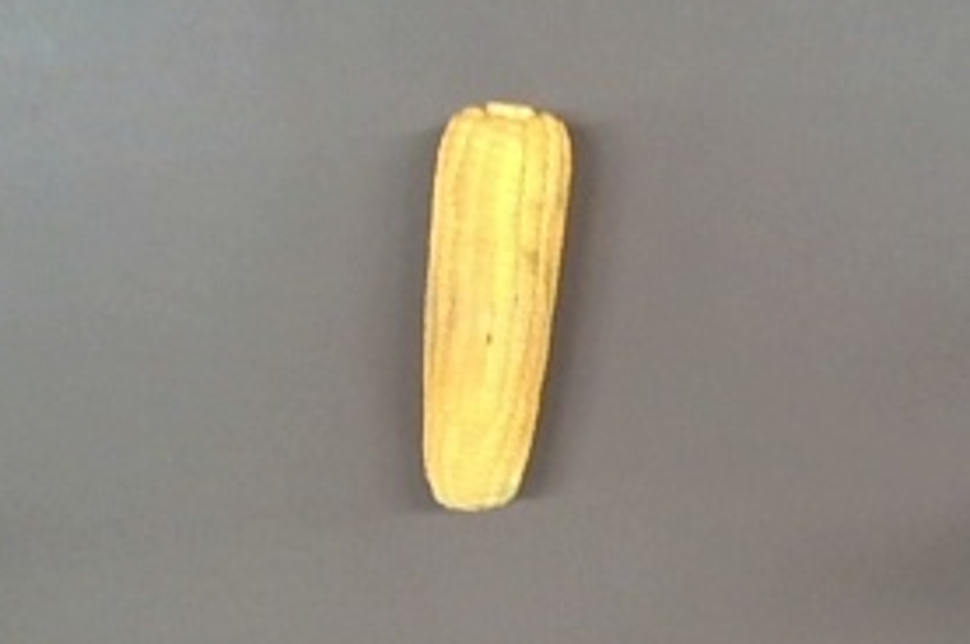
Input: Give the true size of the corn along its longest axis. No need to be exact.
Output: Looks like 16 centimetres.
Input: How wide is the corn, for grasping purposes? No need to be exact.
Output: Looks like 5 centimetres.
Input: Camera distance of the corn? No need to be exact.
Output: The corn sits about 49 centimetres away.
